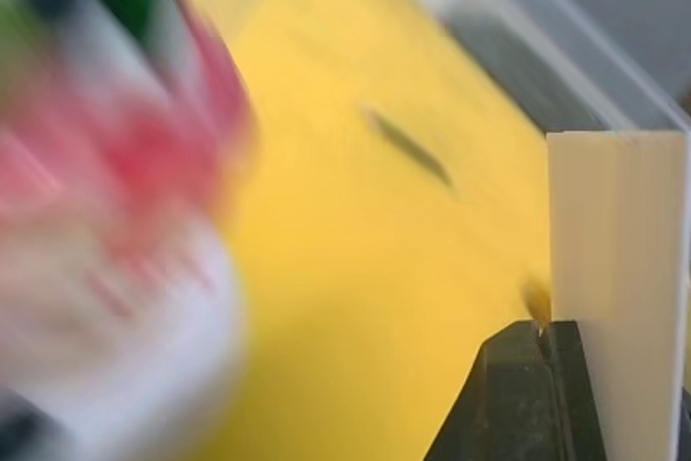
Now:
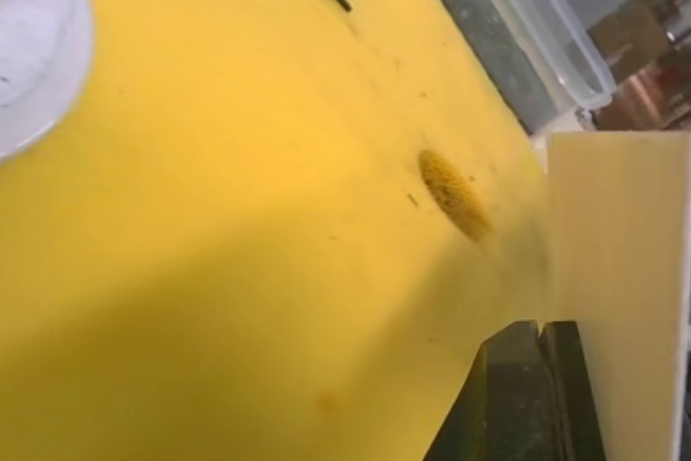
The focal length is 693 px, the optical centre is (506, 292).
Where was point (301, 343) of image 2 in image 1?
out of view
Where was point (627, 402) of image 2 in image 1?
on the gripper
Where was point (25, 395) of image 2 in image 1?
out of view
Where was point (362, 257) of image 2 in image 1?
hidden
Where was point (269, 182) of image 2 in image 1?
[390, 355]
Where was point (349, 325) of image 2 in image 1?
out of view
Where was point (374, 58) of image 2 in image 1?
[471, 208]
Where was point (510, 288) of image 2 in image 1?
hidden
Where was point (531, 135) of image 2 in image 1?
hidden
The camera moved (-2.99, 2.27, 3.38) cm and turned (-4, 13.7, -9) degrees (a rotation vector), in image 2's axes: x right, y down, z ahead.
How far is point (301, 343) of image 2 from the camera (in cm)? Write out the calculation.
Same point in image 1: out of view, so can't triangulate
Estimated depth ≈ 15.3 cm
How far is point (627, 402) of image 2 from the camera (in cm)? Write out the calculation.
Same point in image 1: it moves with the camera, so can't triangulate
Estimated depth ≈ 6.2 cm
